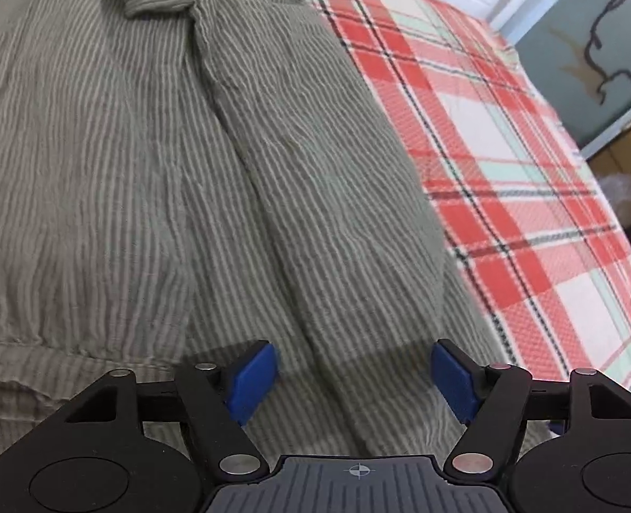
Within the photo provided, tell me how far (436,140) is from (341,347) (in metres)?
0.22

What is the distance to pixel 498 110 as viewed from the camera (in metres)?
0.39

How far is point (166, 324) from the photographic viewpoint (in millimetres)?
136

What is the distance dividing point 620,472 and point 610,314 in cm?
34.0

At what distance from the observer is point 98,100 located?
0.15 meters

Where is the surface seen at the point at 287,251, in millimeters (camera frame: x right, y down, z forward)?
(-12, -2, 163)

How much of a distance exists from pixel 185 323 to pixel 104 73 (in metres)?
0.13

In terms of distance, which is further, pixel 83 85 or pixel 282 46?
pixel 282 46

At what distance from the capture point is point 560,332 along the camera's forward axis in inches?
9.90

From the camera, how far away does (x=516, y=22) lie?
0.61 meters

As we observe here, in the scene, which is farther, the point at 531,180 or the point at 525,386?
the point at 531,180

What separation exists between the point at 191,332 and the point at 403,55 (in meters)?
0.34

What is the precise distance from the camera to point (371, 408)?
14.5 centimetres

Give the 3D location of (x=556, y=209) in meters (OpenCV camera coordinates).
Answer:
(0.241, -0.049, 0.344)

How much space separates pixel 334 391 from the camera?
148mm

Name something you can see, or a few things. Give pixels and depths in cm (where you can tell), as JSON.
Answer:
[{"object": "olive-green striped shirt", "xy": [128, 133]}, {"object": "red plaid bed cover", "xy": [499, 159], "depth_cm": 34.0}]

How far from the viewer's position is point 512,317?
0.778 feet

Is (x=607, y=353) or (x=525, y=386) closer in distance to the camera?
(x=525, y=386)
